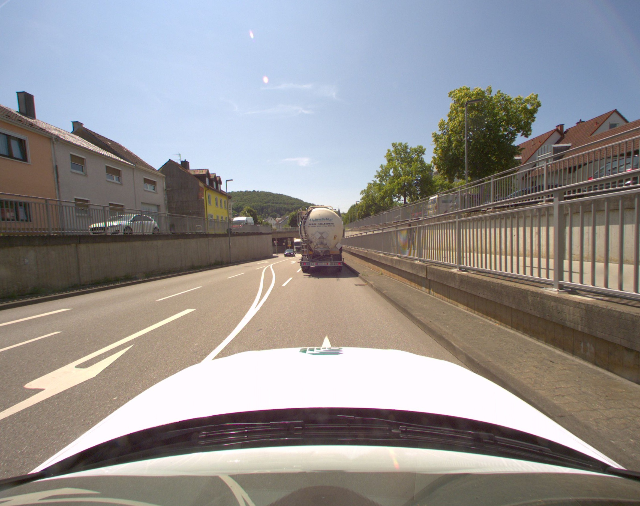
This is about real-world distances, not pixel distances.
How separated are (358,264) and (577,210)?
59.2 feet

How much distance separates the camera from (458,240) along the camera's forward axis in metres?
5.80

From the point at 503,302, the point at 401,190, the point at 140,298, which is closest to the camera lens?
the point at 503,302

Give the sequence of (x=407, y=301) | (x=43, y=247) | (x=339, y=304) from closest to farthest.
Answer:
(x=407, y=301) < (x=339, y=304) < (x=43, y=247)

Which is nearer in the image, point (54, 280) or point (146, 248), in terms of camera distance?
point (54, 280)

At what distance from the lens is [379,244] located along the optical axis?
13960 millimetres

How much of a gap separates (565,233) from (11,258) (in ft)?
44.5

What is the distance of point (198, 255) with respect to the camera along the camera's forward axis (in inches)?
805

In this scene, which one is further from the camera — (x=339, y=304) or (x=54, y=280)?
(x=54, y=280)

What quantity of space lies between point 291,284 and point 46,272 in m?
8.61

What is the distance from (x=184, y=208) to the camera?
39938 mm

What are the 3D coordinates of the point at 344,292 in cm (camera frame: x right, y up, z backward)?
(83, -131, -888)

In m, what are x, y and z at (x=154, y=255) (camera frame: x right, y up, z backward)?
(-9.52, -0.14, -15.14)

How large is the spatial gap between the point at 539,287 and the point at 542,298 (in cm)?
17

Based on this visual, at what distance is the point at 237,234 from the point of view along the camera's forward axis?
29772 mm

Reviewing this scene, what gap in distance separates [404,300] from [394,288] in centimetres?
176

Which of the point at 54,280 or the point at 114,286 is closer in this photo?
the point at 54,280

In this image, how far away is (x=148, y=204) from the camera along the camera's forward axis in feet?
87.6

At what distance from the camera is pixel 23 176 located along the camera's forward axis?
1482 cm

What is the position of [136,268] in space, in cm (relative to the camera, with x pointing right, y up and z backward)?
(-953, -77, -1365)

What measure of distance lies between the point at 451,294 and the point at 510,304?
2.06 m

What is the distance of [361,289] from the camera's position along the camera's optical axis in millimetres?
9606

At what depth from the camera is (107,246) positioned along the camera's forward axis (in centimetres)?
1187
